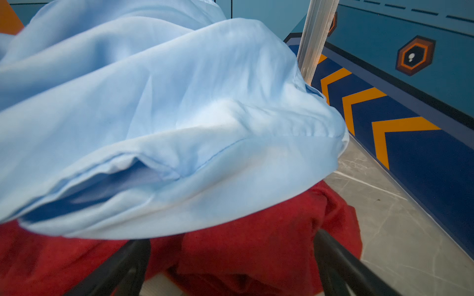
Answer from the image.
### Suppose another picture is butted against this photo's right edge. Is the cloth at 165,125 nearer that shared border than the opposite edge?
no

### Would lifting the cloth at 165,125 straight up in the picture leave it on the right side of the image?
no

